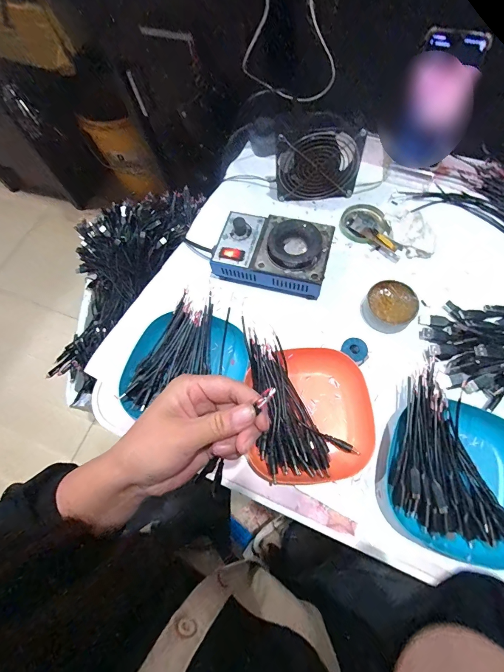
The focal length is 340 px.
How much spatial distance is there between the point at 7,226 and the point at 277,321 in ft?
3.813

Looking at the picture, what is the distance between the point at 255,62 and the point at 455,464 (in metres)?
0.587

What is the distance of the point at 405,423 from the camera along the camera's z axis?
353mm

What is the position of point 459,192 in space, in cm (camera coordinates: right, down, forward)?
(32.0, -22.2, 49.0)

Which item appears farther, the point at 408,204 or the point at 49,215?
the point at 49,215

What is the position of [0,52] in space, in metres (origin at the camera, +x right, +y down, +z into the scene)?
(-0.477, -0.539, 0.627)

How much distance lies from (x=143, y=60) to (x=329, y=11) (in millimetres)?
397

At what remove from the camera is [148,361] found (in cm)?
41.3

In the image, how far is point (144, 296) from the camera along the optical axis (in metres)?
0.478

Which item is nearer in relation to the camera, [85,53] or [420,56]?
[420,56]

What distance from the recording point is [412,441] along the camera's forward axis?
34.4 centimetres

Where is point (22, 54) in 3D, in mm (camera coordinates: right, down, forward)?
(-440, -541, 632)

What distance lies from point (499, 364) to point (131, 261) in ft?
2.376

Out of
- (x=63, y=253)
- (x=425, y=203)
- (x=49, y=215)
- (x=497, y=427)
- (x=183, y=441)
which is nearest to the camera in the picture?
(x=183, y=441)

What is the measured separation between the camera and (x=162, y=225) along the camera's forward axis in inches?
30.10

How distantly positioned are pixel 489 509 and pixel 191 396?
1.019 ft

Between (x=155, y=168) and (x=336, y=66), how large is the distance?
857 mm

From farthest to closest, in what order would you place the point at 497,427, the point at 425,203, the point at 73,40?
the point at 73,40, the point at 425,203, the point at 497,427

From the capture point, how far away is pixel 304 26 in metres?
0.436

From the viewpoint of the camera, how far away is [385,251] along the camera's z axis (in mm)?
467

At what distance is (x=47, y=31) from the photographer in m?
0.600

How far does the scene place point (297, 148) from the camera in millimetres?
437

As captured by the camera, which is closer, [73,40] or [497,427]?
[497,427]
